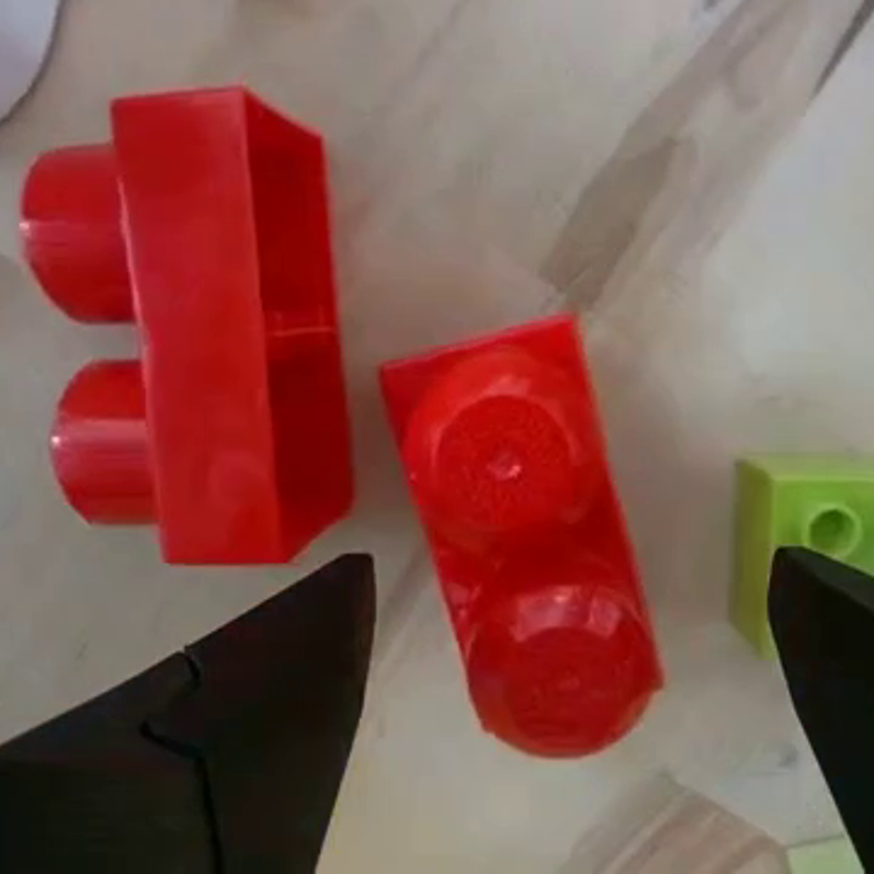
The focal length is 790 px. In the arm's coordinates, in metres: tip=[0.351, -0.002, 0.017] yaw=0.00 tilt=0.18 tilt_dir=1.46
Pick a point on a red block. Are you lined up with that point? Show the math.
Red block: at (520, 571)
Going straight down, the gripper lands at: (574, 582)
Gap right in the picture ≈ -0.007 m
Gap up in the picture ≈ 0.000 m
Picture right, in the arm's axes = (cos(yaw), sin(yaw)) = (cos(0.00), sin(0.00)) = (1.000, 0.000)
Picture up, in the arm's axes = (-sin(yaw), cos(yaw)) = (0.000, 1.000)
Move = gap right × picture right + gap up × picture up = -0.007 × (1.000, 0.000) + 0.000 × (0.000, 1.000) = (-0.007, 0.000) m
Target = tip + move = (0.351, -0.002) + (-0.007, 0.000) = (0.344, -0.002) m
Distance to move = √((-0.007)² + 0.000²) = 0.007 m
Lined up (within 0.02 m)? 0.007 < 0.02, so yes
